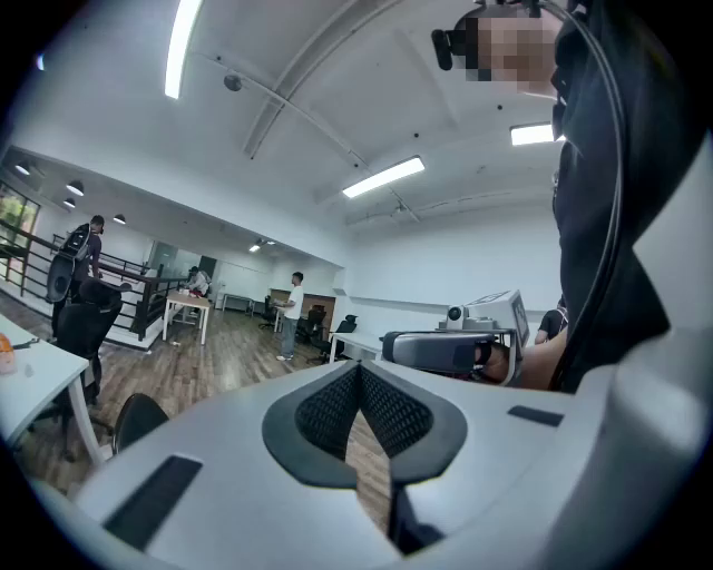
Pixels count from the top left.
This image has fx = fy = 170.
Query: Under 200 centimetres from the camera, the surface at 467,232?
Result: nope
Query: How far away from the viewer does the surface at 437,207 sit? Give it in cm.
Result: 267.4 centimetres or so.
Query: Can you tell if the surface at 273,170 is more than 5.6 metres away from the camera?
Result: nope
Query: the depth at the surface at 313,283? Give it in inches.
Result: Estimated at 196.4 inches.
